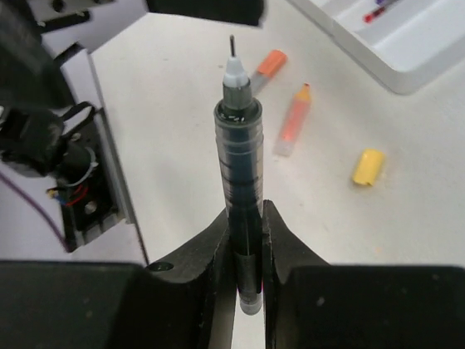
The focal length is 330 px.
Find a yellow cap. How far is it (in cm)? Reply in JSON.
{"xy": [371, 159], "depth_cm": 34.9}
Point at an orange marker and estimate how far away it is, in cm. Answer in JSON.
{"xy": [301, 102], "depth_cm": 41.4}
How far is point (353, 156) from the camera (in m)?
0.373
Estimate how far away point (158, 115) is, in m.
0.512
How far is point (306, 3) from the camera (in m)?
0.458
